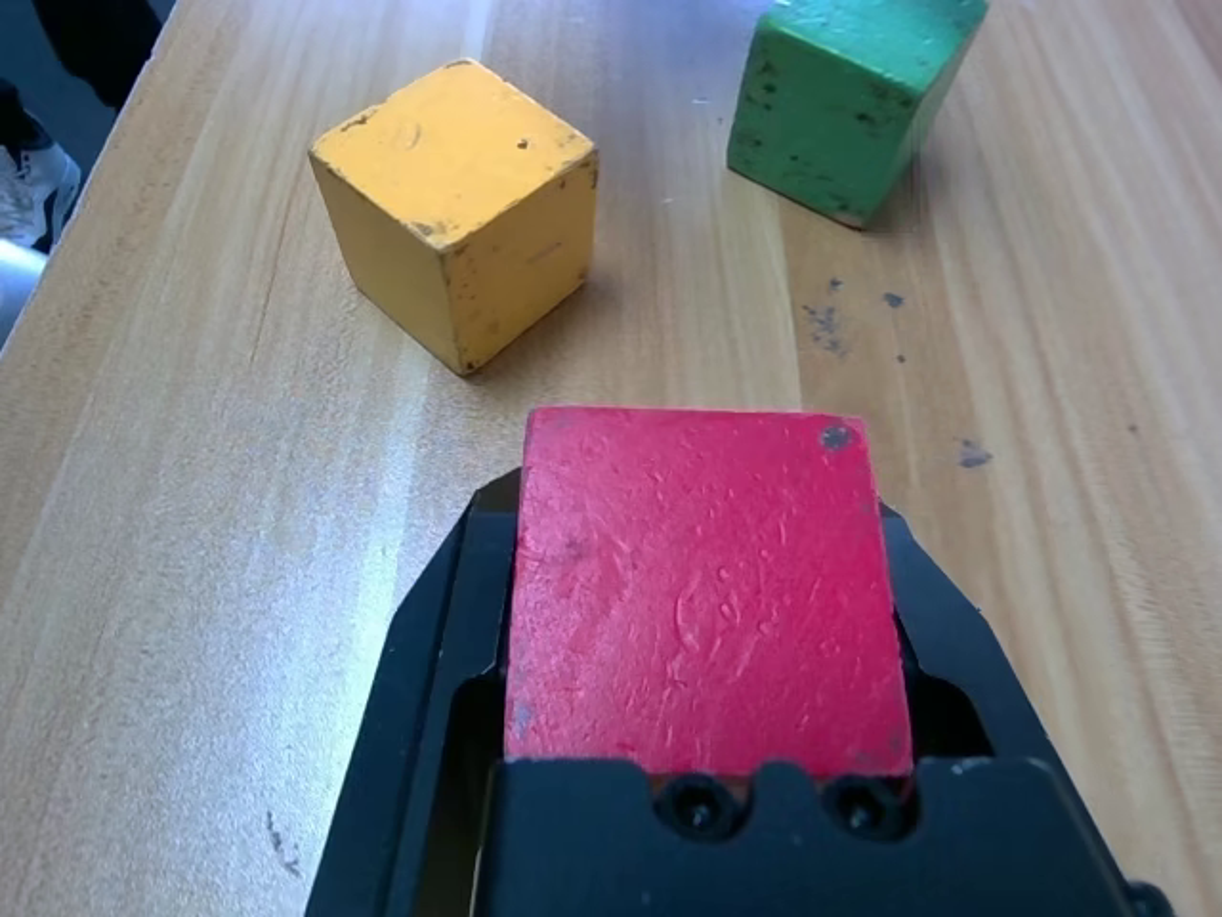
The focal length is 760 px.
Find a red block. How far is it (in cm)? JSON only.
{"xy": [701, 625], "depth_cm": 7.8}
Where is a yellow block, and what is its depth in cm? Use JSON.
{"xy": [455, 182], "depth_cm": 13.6}
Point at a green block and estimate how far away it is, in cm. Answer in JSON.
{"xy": [846, 81], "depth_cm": 15.9}
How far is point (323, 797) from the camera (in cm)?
12.2
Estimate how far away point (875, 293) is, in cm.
17.8
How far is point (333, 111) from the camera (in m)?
0.200
